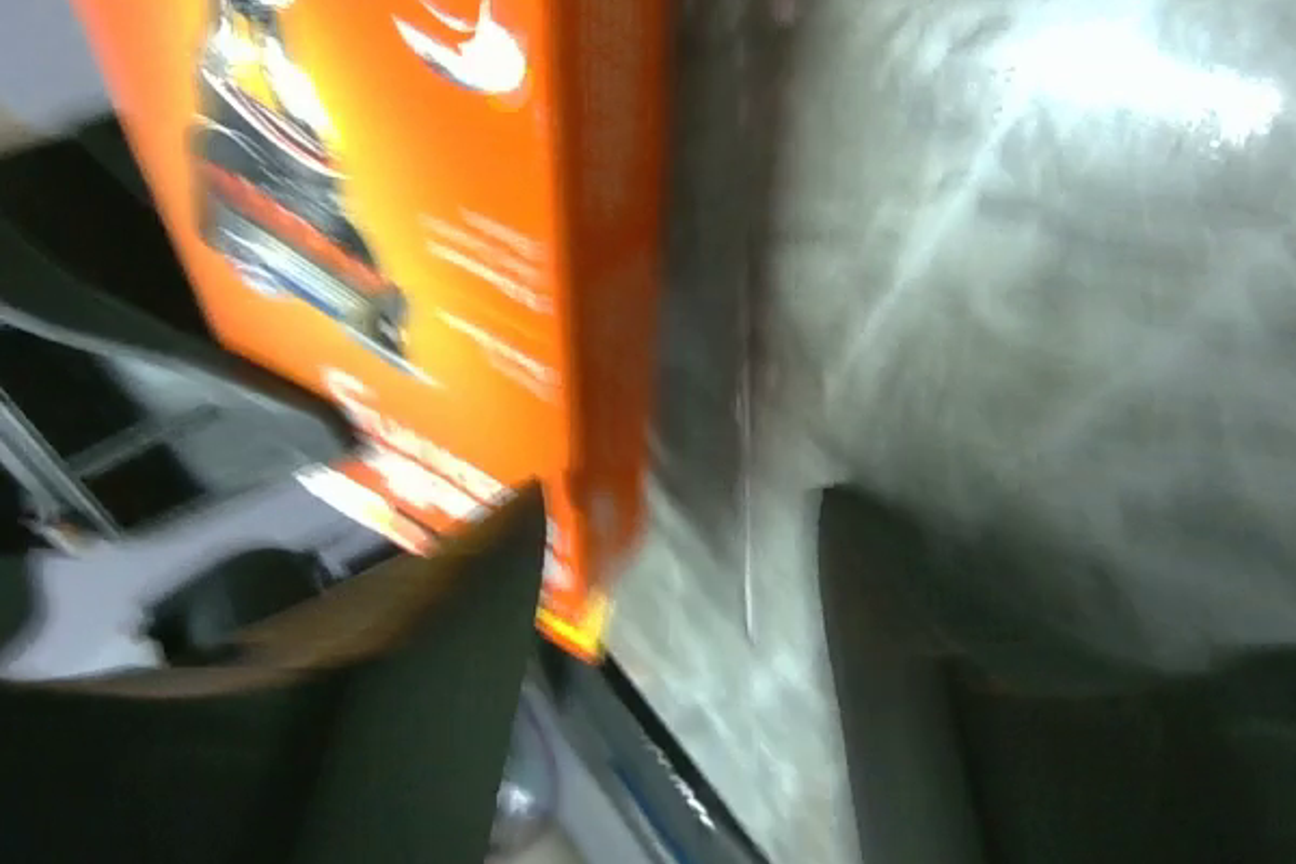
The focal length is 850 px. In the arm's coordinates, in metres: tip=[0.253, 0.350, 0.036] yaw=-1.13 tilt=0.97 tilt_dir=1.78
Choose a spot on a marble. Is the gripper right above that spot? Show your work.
Marble: pixel (1024, 234)
Spot straight below the gripper: (776, 453)
Offset right in the picture: about 0.039 m
Offset up in the picture: about 0.064 m
Picture right, in the arm's axes = (cos(yaw), sin(yaw)) = (cos(-1.13), sin(-1.13)) = (0.427, -0.904)
Picture up, in the arm's axes = (-sin(yaw), cos(yaw)) = (0.904, 0.427)
Move = offset right * picture right + offset up * picture up = 0.039 * (0.427, -0.904) + 0.064 * (0.904, 0.427) = (0.075, -0.008) m
New position = tip + move = (0.253, 0.350) + (0.075, -0.008) = (0.328, 0.342) m
Distance to move = sqrt(0.075^2 + (-0.008)^2) = 0.075 m
Lined up (within 0.02 m)? 0.075 >= 0.02, so no
